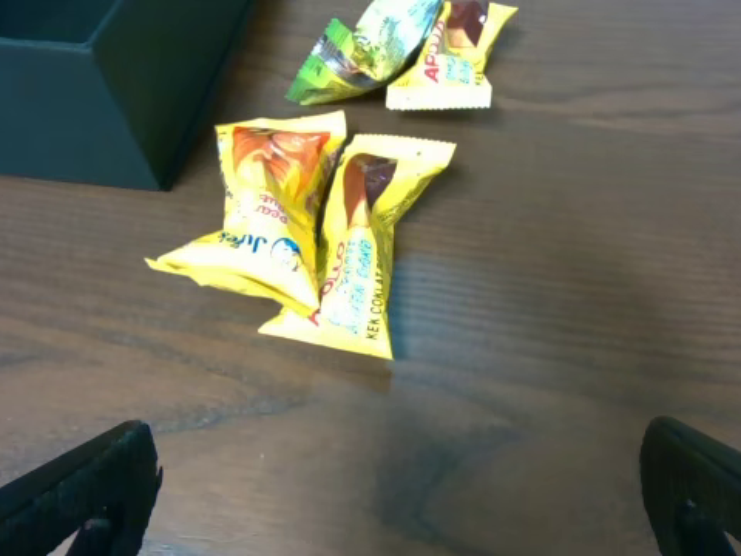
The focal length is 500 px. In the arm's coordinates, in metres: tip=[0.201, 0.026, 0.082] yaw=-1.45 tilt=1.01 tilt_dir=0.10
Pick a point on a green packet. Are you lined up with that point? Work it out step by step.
Green packet: at (358, 56)
Going straight down, the gripper lands at: (383, 525)
Error right in the picture ≈ -0.016 m
Error up in the picture ≈ 0.214 m
Picture right, in the arm's axes = (cos(yaw), sin(yaw)) = (cos(-1.45), sin(-1.45)) = (0.121, -0.993)
Picture up, in the arm's axes = (-sin(yaw), cos(yaw)) = (0.993, 0.121)
Move = error right × picture right + error up × picture up = -0.016 × (0.121, -0.993) + 0.214 × (0.993, 0.121) = (0.211, 0.042) m
Goal = tip + move = (0.201, 0.026) + (0.211, 0.042) = (0.412, 0.068) m
Length of the move = √(0.211² + 0.042²) = 0.215 m
Lined up (within 0.02 m)? 0.215 ≥ 0.02, so no
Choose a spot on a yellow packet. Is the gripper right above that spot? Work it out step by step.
Yellow packet: at (389, 167)
Going straight down, the gripper lands at: (383, 525)
Error right in the picture ≈ 0.001 m
Error up in the picture ≈ 0.138 m
Picture right, in the arm's axes = (cos(yaw), sin(yaw)) = (cos(-1.45), sin(-1.45)) = (0.121, -0.993)
Picture up, in the arm's axes = (-sin(yaw), cos(yaw)) = (0.993, 0.121)
Move = error right × picture right + error up × picture up = 0.001 × (0.121, -0.993) + 0.138 × (0.993, 0.121) = (0.137, 0.016) m
Goal = tip + move = (0.201, 0.026) + (0.137, 0.016) = (0.338, 0.042) m
Length of the move = √(0.137² + 0.016²) = 0.138 m
Lined up (within 0.02 m)? 0.138 ≥ 0.02, so no
